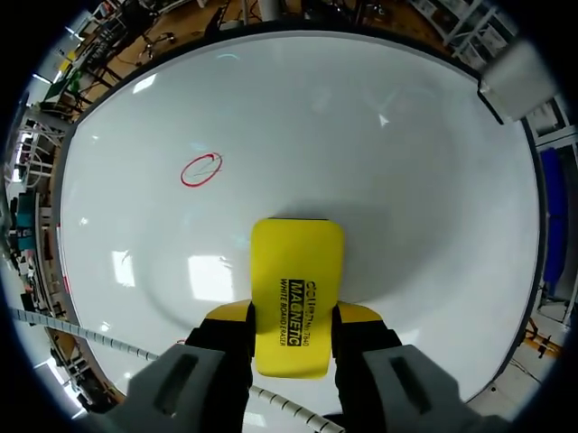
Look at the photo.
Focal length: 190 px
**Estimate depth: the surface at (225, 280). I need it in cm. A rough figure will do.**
~13 cm

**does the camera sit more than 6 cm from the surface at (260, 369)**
yes

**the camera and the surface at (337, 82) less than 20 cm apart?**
yes

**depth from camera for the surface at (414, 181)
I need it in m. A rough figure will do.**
~0.12 m

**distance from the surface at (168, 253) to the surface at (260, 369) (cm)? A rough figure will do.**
~11 cm

